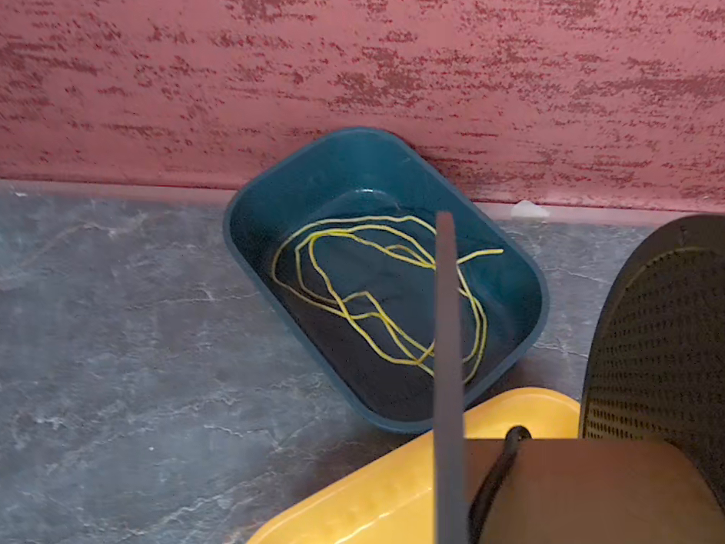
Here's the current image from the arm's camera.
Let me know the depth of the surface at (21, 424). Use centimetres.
43 cm.
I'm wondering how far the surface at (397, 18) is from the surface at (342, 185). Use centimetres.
15 cm.
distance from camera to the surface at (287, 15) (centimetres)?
39 cm.
